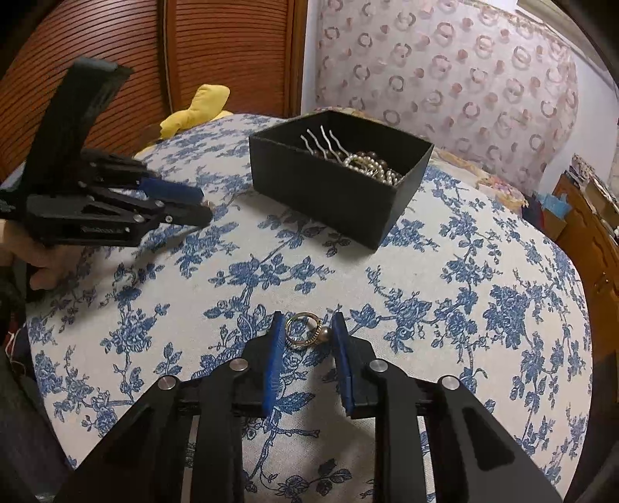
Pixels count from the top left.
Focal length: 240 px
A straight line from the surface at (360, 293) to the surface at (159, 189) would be 16.5 cm long.
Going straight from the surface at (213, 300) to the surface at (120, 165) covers 14.3 cm.
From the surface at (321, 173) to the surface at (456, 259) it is 13.0 cm.
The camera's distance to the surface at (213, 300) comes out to 14.1 cm.
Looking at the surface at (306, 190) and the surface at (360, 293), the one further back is the surface at (306, 190).
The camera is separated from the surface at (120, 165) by 14.2 cm.
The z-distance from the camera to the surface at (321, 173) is 15.6 cm.
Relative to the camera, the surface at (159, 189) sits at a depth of 15.1 cm.
